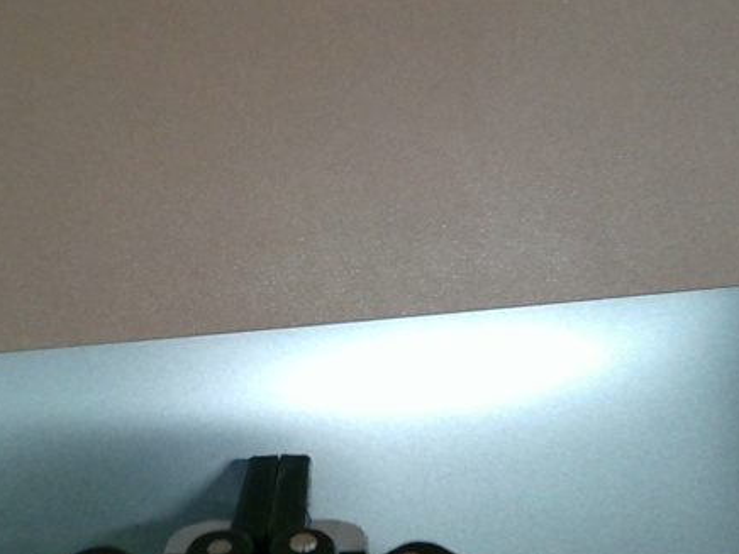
The estimated depth of the lid at (x=570, y=497) from the camera is 7.3 in.
The distance separating the lid at (x=570, y=497) and the spot at pixel (x=448, y=419) is roughly 1.6 in.
The spot at pixel (x=439, y=304) has a depth from the camera of 7.7 in.
The spot at pixel (x=448, y=419) lies at roughly 7.2 in from the camera.
